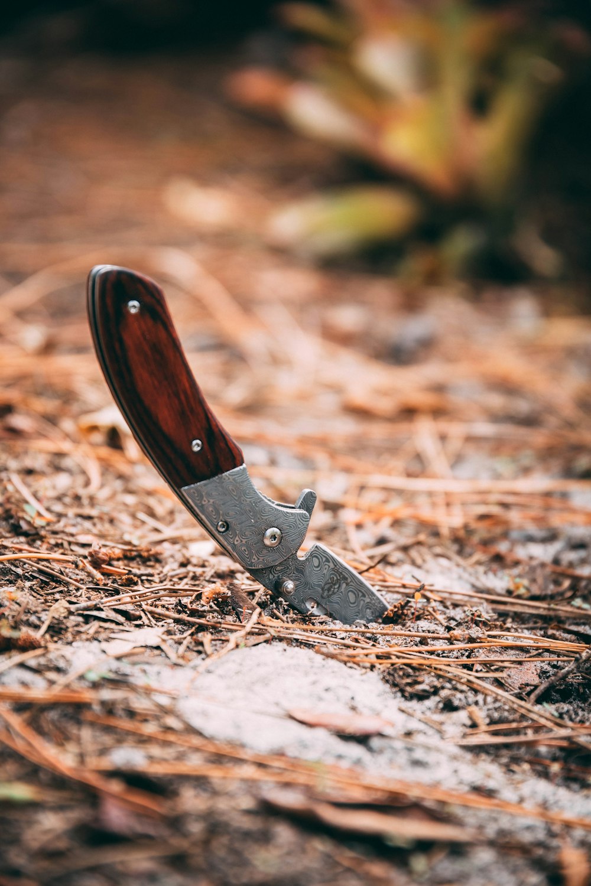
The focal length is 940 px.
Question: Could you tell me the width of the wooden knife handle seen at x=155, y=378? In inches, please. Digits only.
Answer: 0.9

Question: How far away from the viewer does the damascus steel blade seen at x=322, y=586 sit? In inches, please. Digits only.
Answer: 12.0

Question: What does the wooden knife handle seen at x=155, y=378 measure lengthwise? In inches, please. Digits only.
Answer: 2.7

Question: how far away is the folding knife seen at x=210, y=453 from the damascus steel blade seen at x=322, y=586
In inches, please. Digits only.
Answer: 2.3

